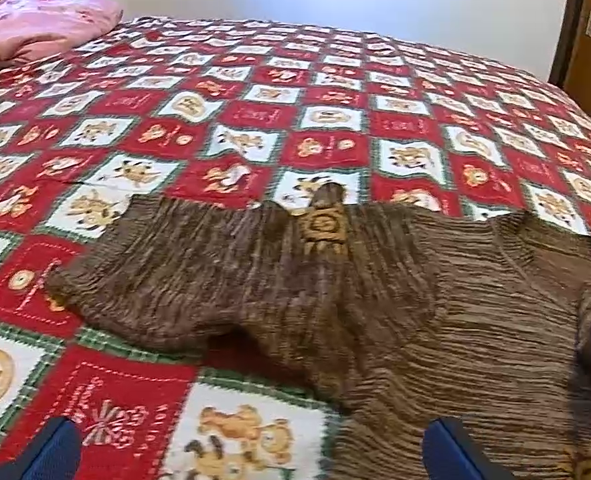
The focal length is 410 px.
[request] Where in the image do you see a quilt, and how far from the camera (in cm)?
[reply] (126, 122), 50.2 centimetres
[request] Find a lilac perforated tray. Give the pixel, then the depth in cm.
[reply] no lilac perforated tray visible
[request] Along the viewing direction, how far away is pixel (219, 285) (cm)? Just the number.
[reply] 27.6
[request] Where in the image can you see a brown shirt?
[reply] (414, 322)
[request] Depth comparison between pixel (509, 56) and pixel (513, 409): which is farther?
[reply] pixel (509, 56)
